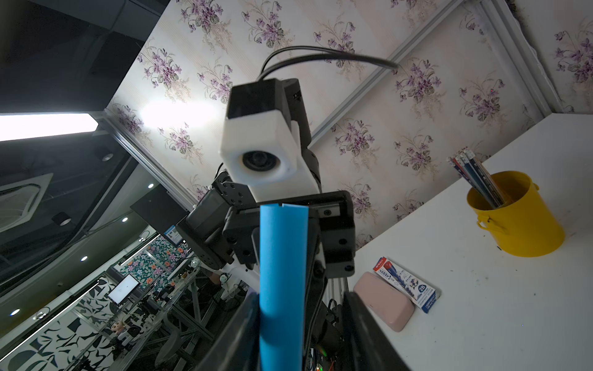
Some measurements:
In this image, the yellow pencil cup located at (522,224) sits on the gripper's right.
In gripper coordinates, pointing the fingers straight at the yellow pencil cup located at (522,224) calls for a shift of 36.9 centimetres right and 12.3 centimetres down.
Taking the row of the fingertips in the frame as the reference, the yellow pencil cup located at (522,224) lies above it.
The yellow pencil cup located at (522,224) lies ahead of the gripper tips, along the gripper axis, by 22.1 centimetres.
